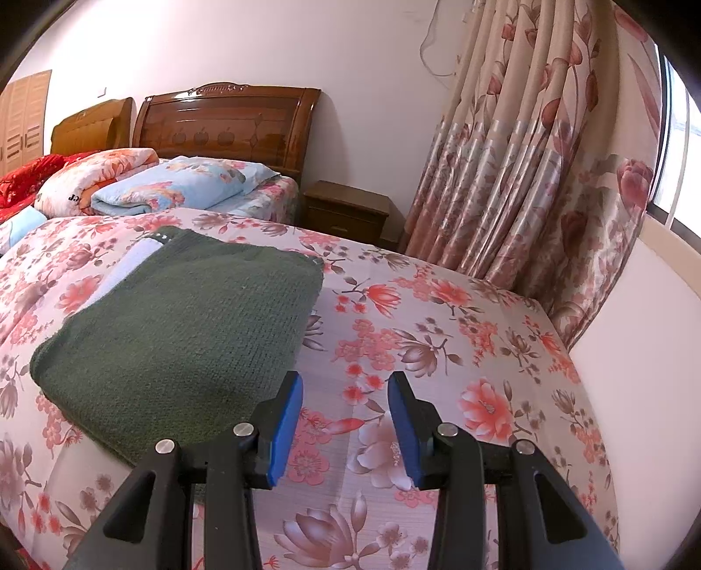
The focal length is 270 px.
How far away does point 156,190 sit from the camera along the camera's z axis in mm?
697

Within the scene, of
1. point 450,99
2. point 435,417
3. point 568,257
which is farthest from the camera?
point 450,99

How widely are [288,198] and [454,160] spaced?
86.8cm

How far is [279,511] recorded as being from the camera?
13.8 centimetres

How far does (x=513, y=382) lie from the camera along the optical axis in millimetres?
278

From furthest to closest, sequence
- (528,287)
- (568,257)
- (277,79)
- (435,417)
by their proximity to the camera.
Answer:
(277,79), (528,287), (568,257), (435,417)

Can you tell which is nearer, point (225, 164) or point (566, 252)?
point (566, 252)

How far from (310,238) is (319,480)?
36.8 cm

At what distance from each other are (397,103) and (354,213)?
771mm

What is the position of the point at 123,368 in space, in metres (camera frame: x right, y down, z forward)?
(-0.143, 0.040, 0.126)

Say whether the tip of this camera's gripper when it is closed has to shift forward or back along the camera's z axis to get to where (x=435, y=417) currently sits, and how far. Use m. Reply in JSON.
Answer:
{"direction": "back", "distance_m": 0.047}

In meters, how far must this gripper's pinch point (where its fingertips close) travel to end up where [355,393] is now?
0.109

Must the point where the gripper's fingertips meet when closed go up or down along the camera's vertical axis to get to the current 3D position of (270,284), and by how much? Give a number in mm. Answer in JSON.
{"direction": "up", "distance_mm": 55}

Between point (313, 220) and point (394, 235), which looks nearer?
point (313, 220)

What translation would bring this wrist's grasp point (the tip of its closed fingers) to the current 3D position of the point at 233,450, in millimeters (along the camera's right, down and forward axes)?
(-32, 4, -67)

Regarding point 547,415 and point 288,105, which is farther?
point 288,105

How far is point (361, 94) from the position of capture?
4.085ft

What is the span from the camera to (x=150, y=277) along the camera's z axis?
0.192 meters

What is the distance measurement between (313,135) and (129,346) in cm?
170.1

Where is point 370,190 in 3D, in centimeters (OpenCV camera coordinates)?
(16.6, -74.2, 162.1)

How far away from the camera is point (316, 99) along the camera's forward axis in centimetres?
125.1

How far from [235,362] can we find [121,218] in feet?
1.593

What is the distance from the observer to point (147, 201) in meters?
0.651

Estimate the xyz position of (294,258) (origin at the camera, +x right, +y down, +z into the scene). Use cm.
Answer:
(-5.4, -5.1, 28.1)

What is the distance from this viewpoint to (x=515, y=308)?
0.427 metres

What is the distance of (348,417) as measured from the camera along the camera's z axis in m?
0.209

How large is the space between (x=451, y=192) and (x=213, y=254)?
1.014 metres
